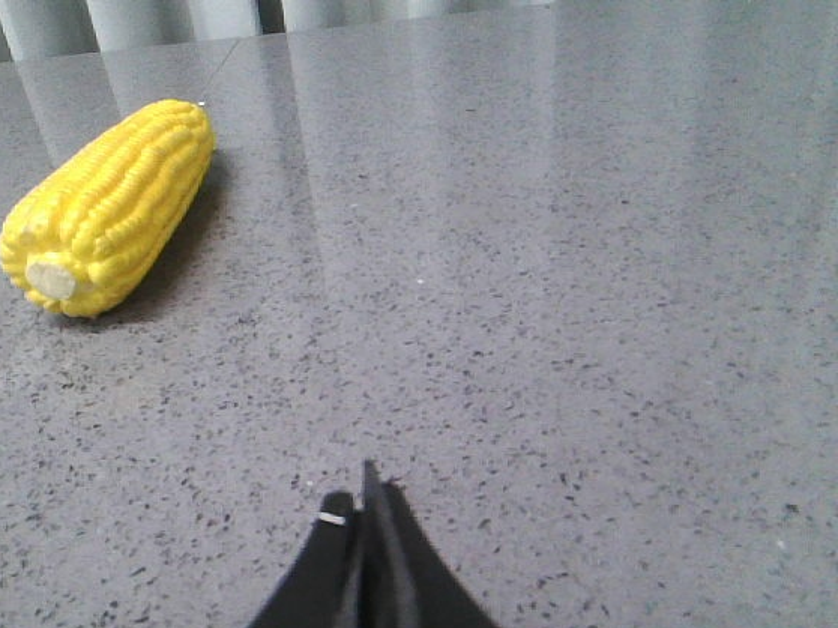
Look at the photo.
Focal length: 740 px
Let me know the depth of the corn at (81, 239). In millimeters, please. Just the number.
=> 258
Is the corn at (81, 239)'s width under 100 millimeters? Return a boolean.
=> true
